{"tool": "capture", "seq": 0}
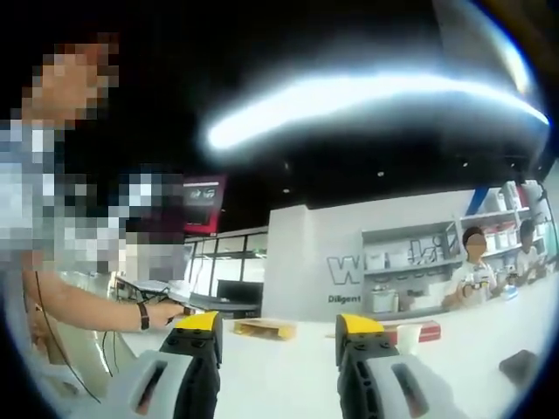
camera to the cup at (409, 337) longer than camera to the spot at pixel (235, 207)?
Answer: Nope
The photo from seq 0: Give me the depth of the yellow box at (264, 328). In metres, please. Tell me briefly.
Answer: The depth is 0.66 m.
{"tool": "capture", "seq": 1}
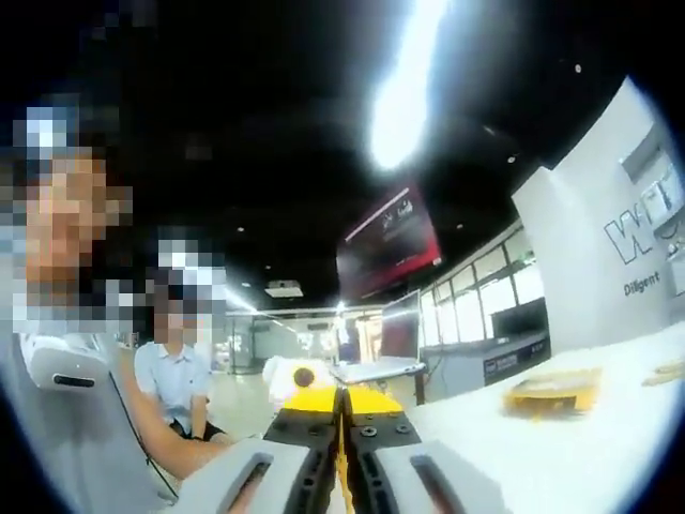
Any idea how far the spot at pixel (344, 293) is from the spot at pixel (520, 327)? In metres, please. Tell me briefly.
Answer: My estimate is 3.15 m.
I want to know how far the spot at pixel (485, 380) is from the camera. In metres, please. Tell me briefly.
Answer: Approximately 1.75 m.
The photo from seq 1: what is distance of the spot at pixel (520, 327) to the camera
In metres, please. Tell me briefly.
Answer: Approximately 2.66 m.
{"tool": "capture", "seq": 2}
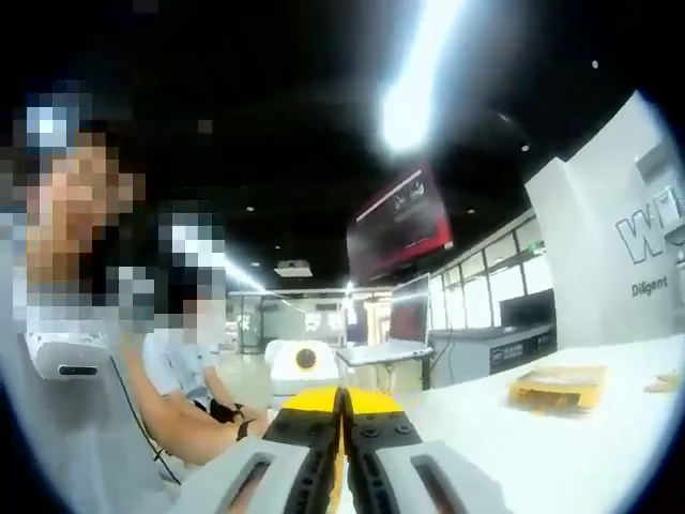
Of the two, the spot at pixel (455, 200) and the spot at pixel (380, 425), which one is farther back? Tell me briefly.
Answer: The spot at pixel (455, 200).
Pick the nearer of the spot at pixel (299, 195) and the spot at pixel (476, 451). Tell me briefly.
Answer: The spot at pixel (476, 451) sits closer.
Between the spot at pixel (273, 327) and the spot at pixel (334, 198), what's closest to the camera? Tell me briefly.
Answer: The nearer one is the spot at pixel (334, 198).
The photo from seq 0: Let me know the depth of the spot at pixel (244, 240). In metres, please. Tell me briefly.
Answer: Estimated at 4.58 m.
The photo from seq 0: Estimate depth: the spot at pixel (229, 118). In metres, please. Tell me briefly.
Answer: Its depth is about 1.88 m.
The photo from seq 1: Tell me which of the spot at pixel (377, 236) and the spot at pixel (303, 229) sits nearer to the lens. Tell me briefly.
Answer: That's the spot at pixel (377, 236).
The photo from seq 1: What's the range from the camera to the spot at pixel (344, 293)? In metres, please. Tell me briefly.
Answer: The depth is 1.13 m.
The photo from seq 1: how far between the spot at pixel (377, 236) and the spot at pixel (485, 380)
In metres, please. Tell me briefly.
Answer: The distance is about 1.90 m.
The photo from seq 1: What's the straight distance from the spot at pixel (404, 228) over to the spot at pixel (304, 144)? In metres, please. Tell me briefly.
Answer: The distance is about 1.61 m.
